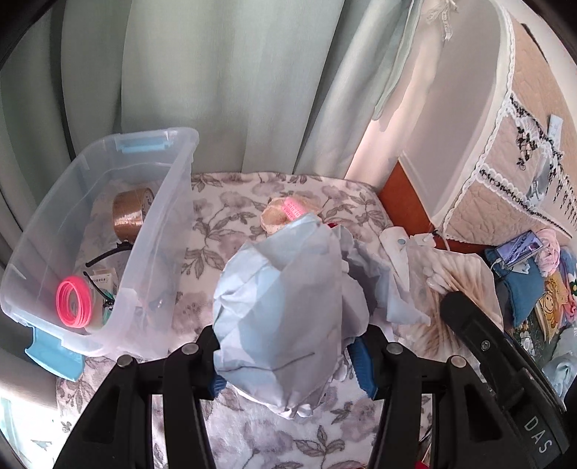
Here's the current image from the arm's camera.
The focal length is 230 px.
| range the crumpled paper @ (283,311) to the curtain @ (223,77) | 383mm |
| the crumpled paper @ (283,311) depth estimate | 68mm |
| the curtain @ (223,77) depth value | 301mm |
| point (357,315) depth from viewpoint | 85mm |
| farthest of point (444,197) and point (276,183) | Point (276,183) |
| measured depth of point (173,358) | 67mm |
